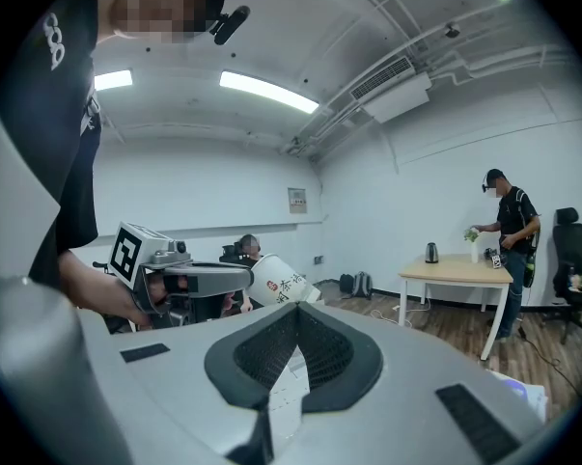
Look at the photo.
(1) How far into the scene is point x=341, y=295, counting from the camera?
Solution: 2.48 metres.
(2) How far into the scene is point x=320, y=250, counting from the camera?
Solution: 3.34 metres.
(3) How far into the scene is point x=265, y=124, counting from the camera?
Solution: 2.31 metres.
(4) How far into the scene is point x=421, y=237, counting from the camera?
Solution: 1.66 metres.
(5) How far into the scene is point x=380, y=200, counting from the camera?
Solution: 2.17 metres.
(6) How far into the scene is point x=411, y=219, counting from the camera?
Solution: 1.77 metres.
